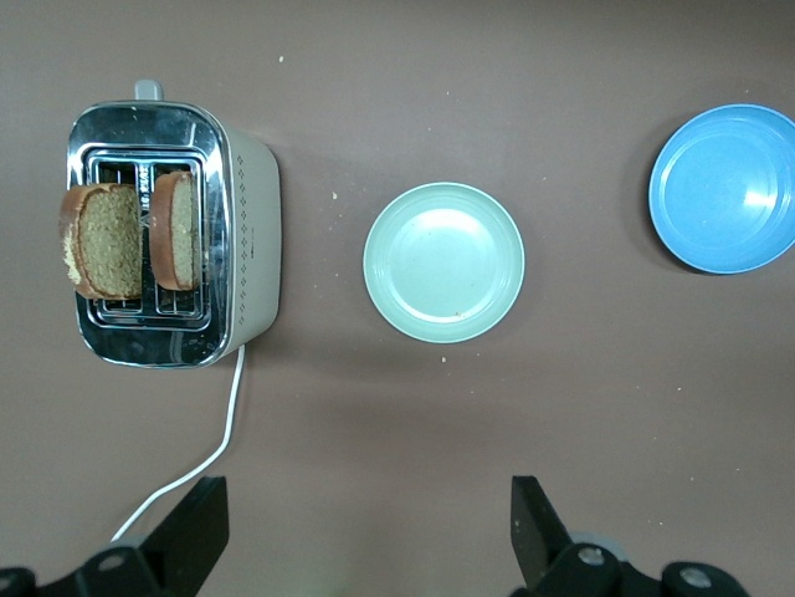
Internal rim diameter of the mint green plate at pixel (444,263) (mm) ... 184 millimeters
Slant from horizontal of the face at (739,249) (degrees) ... 14°
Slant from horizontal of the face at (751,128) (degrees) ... 16°
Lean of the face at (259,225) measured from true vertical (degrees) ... 0°
